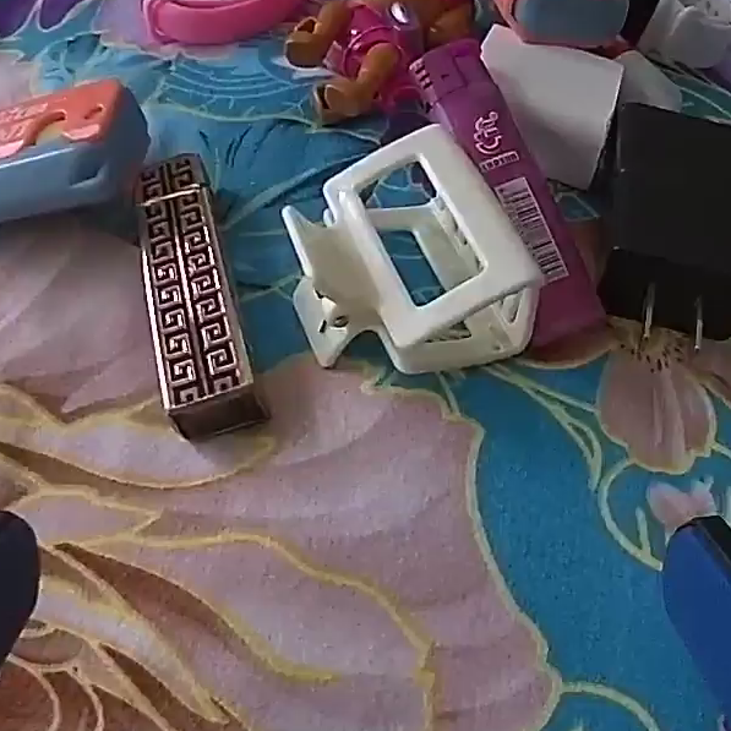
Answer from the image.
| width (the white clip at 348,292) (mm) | 54 |
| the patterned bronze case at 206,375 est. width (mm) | 20 |
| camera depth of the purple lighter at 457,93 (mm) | 183 |
